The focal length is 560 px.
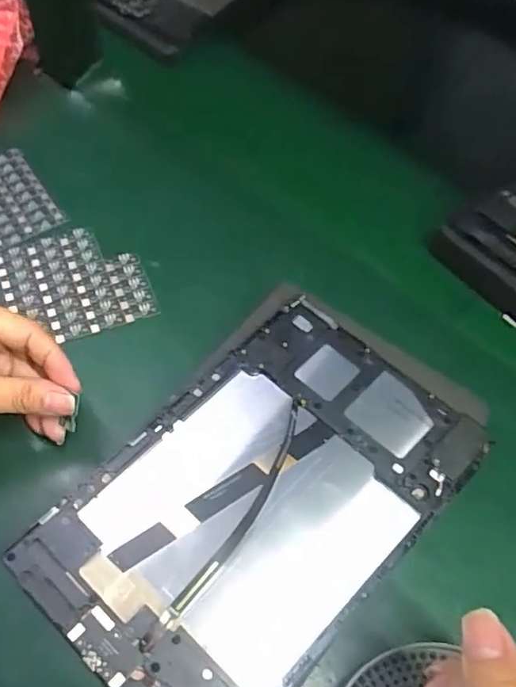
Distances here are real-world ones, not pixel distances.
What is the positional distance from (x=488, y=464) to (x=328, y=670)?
166mm

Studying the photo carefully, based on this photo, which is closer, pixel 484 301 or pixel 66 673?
pixel 66 673

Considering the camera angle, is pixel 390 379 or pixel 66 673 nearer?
pixel 66 673

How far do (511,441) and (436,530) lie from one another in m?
0.083

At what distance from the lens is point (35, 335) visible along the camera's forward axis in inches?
11.77

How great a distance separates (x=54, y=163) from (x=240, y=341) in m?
0.235

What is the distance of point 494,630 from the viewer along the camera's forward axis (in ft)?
0.608

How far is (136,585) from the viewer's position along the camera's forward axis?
0.863 feet

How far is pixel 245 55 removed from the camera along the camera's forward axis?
55.7 centimetres

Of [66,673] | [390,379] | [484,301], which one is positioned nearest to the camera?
[66,673]

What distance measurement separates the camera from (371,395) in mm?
343

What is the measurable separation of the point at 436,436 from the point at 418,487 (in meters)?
0.034

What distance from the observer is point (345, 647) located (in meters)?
0.277

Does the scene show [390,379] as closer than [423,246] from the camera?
Yes

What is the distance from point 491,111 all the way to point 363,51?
13.8cm

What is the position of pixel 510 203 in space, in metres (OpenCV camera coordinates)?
(0.177, -0.091, 0.450)

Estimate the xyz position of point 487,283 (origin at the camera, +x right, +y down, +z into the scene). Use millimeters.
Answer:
(156, -33, 425)

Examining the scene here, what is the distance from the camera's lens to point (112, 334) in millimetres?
376

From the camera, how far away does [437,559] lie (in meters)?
0.317

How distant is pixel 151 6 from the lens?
0.571 metres

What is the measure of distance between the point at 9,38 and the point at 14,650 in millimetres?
468

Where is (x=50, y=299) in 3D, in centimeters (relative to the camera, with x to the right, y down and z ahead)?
(-14.9, -2.6, 39.2)

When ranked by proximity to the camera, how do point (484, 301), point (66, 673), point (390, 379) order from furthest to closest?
1. point (484, 301)
2. point (390, 379)
3. point (66, 673)
